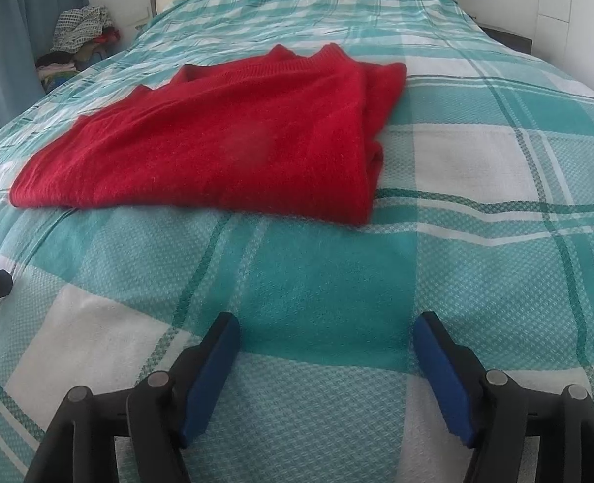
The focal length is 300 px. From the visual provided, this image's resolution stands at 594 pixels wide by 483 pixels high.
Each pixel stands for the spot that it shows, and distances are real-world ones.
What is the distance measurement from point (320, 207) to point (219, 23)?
4.395ft

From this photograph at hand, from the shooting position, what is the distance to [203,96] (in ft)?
0.706

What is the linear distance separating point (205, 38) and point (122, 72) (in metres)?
0.300

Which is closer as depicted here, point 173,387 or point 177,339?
point 173,387

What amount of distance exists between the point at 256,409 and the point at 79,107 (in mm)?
610

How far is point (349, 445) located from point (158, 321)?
0.291ft

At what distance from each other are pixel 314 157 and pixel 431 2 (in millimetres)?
1265

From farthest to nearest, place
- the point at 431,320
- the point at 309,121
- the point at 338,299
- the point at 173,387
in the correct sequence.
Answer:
the point at 309,121
the point at 338,299
the point at 431,320
the point at 173,387

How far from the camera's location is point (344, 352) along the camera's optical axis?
0.336 ft

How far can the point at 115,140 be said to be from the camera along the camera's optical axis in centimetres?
19.6

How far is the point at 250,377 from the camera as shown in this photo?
0.100 meters

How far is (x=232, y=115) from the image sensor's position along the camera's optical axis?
0.673 ft

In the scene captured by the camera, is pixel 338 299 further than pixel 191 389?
Yes

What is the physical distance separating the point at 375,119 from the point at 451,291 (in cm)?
12.6

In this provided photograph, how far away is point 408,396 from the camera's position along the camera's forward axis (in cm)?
8.6

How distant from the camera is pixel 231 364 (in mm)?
100

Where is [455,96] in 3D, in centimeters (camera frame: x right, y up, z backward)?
(13.1, 12.2, -20.8)

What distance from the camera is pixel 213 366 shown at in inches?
3.44

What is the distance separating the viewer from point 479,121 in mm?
181

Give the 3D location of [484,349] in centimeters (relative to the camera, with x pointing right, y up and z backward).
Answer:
(6.7, -3.9, -8.9)

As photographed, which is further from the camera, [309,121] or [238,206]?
[309,121]

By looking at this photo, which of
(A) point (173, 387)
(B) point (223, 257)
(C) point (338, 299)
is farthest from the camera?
(B) point (223, 257)

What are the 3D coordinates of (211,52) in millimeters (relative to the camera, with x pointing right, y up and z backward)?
(-190, 399, -538)
